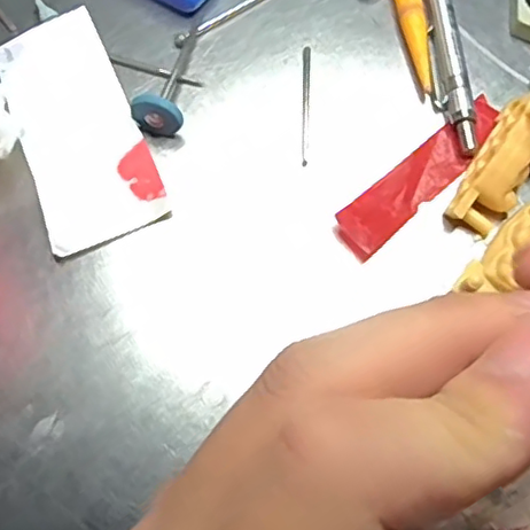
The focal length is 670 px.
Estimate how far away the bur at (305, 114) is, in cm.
21.8
